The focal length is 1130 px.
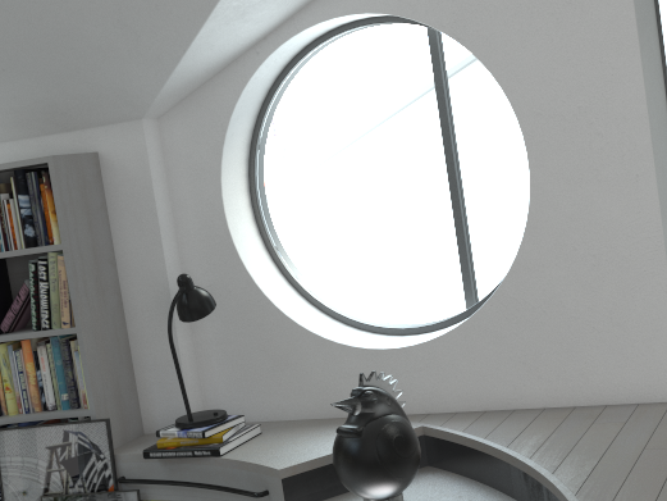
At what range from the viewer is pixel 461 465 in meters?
4.55

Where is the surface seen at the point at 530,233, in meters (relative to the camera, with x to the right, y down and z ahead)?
(0.82, -0.07, 4.68)

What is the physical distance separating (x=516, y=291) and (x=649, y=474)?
126 centimetres

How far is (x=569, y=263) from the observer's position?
4629 millimetres

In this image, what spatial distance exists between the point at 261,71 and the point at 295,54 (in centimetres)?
21

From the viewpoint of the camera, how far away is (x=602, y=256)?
4.57m

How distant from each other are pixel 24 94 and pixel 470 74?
37644 millimetres

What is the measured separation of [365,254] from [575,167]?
826 inches

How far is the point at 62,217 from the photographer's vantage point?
509cm

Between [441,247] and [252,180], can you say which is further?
[441,247]

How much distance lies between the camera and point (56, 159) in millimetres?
5097

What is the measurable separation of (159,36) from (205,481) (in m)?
1.87

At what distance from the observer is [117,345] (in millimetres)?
5356

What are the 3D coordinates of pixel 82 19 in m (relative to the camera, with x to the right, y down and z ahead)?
(-1.01, -0.93, 4.61)

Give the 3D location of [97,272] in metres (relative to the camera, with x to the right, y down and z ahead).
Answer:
(-1.08, 0.10, 5.28)

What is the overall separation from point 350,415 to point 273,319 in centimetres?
127

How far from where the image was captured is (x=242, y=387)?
17.6 feet

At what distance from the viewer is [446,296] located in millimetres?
25166

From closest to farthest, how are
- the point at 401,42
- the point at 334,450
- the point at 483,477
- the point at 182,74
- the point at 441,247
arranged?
the point at 334,450 < the point at 483,477 < the point at 182,74 < the point at 441,247 < the point at 401,42

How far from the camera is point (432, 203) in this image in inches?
993

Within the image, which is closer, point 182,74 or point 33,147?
point 182,74

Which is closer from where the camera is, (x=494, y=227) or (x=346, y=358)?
(x=346, y=358)

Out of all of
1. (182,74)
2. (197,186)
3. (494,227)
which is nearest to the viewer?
(182,74)
